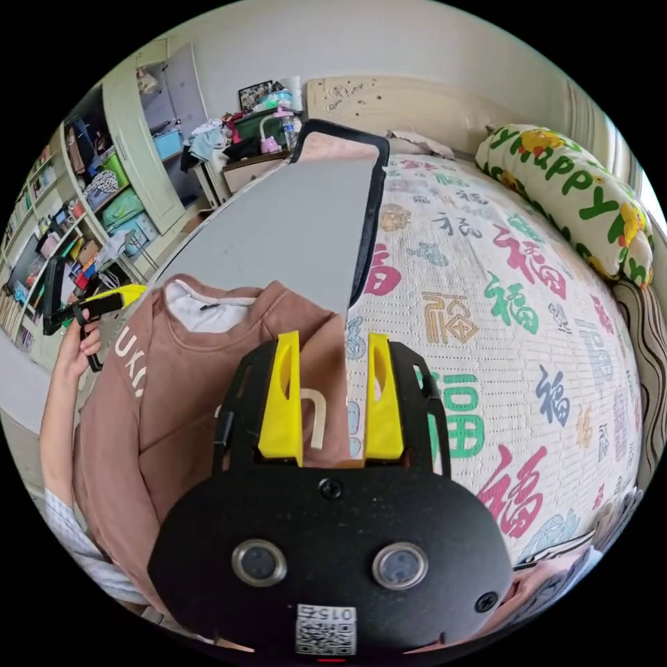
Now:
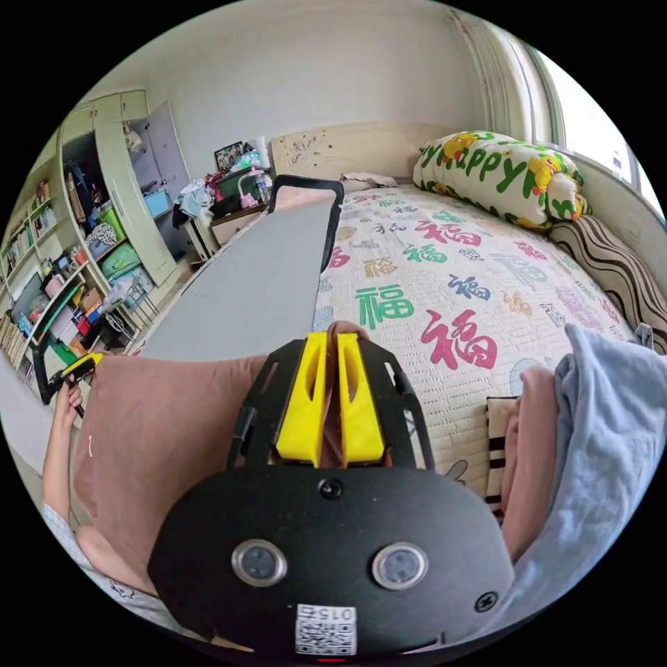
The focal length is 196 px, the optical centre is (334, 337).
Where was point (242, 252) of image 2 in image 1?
[240, 221]
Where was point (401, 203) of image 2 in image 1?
[465, 186]
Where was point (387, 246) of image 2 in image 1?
[460, 267]
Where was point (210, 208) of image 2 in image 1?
[225, 151]
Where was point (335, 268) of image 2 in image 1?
[377, 298]
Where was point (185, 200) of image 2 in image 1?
[196, 142]
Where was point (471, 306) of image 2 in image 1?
[548, 440]
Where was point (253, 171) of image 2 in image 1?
[280, 112]
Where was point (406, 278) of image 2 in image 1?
[488, 361]
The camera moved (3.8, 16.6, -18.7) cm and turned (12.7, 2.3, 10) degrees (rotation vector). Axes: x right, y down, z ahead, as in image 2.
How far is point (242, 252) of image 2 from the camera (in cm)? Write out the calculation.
In image 1: (240, 221)
Lens distortion: too large to triangulate
Estimated depth ~ 66.9 cm
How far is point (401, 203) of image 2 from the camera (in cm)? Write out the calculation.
In image 1: (465, 186)
Lens distortion: too large to triangulate
Estimated depth ~ 85.7 cm
